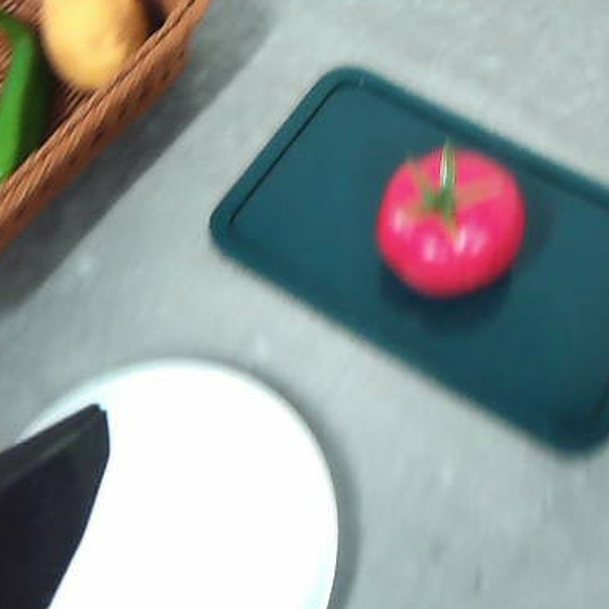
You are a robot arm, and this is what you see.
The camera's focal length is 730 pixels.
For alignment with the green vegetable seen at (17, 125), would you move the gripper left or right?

Hmm, left.

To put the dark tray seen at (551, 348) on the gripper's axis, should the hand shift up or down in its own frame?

In the tool frame, pointing straight at the dark tray seen at (551, 348) requires the gripper to move down.

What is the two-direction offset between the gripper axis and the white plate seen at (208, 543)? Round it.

The in-plane displacement from the gripper axis to the white plate seen at (208, 543) amounts to 9 cm to the left and 20 cm down.

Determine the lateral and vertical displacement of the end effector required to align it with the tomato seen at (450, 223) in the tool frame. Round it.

The alignment correction needed for the tomato seen at (450, 223) in the gripper's own frame is 4 cm to the right and 5 cm down.

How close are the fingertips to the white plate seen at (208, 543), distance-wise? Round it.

The fingertips are 29 cm from the white plate seen at (208, 543).

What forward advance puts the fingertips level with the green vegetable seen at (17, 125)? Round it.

Estimated 33 cm.

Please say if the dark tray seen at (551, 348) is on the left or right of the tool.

Easy: right.

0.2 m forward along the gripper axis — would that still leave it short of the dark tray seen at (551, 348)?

yes

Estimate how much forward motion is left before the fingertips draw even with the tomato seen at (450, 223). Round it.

It's 25 cm.

